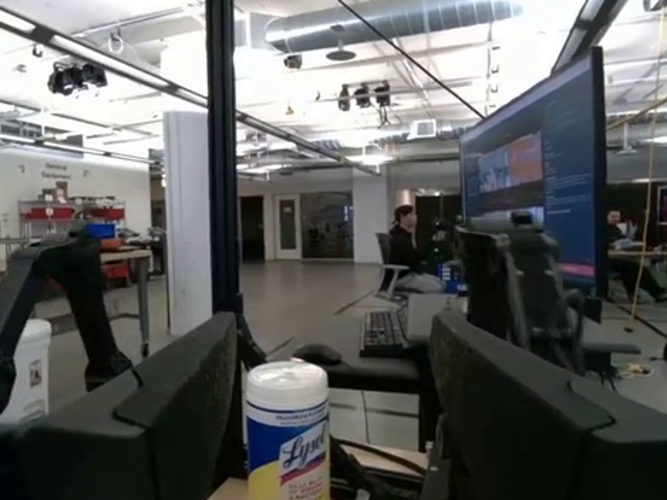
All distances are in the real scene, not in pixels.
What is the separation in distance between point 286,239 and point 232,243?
202.81 inches

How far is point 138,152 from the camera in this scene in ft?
18.934

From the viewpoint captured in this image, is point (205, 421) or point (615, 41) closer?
point (205, 421)

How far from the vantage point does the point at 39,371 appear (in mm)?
2740

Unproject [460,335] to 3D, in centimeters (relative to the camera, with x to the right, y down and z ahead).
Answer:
(2.4, 1.7, 9.2)

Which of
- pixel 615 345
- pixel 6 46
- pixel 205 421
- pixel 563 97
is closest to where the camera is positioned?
pixel 205 421

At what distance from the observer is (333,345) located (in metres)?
1.251

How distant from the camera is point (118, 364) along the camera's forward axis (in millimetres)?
783

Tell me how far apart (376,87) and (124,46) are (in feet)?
9.317

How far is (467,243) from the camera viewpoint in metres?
0.491

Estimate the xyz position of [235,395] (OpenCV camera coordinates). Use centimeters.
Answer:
(-16.0, 23.6, 73.2)

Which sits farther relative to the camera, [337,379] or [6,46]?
[6,46]

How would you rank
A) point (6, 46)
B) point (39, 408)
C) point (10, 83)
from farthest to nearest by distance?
point (10, 83) > point (6, 46) > point (39, 408)

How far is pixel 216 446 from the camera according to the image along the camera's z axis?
0.088m

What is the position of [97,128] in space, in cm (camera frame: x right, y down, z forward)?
(-301.0, -155.0, 561.5)

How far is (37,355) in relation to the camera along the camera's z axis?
272.2cm

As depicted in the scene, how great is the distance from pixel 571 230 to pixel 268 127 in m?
5.063

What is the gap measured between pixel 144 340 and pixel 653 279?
18.872 feet

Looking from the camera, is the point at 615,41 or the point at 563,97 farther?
the point at 615,41

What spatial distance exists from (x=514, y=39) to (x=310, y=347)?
446.1 cm

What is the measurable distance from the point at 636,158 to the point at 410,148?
8.416ft

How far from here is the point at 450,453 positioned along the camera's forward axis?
2.071ft

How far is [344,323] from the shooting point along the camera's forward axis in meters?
1.480
